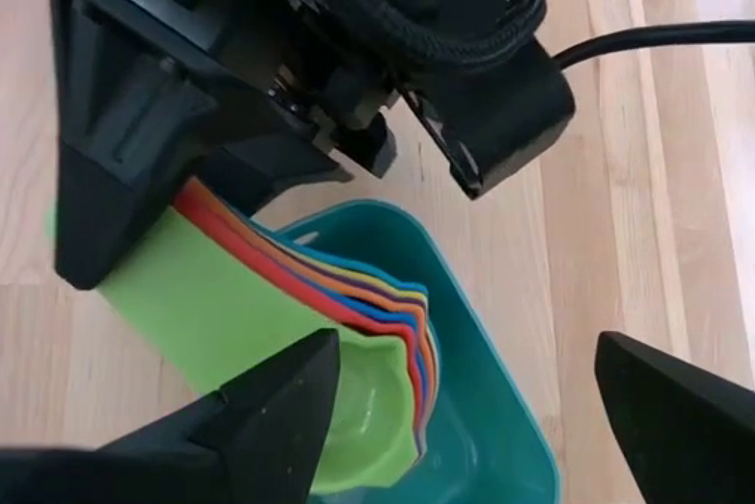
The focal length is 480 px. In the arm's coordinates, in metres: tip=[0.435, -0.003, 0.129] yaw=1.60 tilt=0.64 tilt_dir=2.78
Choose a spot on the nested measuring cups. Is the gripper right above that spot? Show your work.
Nested measuring cups: pixel (371, 404)
Spot straight below the gripper: (416, 357)
Error right in the picture ≈ -0.013 m
Error up in the picture ≈ -0.015 m
Picture right, in the arm's axes = (cos(yaw), sin(yaw)) = (cos(1.60), sin(1.60)) = (-0.029, 1.000)
Picture up, in the arm's axes = (-sin(yaw), cos(yaw)) = (-1.000, -0.029)
Move = error right * picture right + error up * picture up = -0.013 * (-0.029, 1.000) + (-0.015) * (-1.000, -0.029) = (0.015, -0.013) m
Target = tip + move = (0.435, -0.003) + (0.015, -0.013) = (0.450, -0.016) m
Distance to move = sqrt(0.015^2 + (-0.013)^2) = 0.01985 m
Lined up (within 0.02 m)? 0.01985 < 0.02, so yes
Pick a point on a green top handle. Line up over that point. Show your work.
Green top handle: pixel (171, 254)
Spot straight below the gripper: (416, 357)
Error right in the picture ≈ -0.073 m
Error up in the picture ≈ 0.027 m
Picture right, in the arm's axes = (cos(yaw), sin(yaw)) = (cos(1.60), sin(1.60)) = (-0.029, 1.000)
Picture up, in the arm's axes = (-sin(yaw), cos(yaw)) = (-1.000, -0.029)
Move = error right * picture right + error up * picture up = -0.073 * (-0.029, 1.000) + 0.027 * (-1.000, -0.029) = (-0.025, -0.074) m
Target = tip + move = (0.435, -0.003) + (-0.025, -0.074) = (0.410, -0.077) m
Distance to move = sqrt((-0.025)^2 + (-0.074)^2) = 0.078 m
Lined up before the move (within 0.02 m)? 0.078 >= 0.02, so no
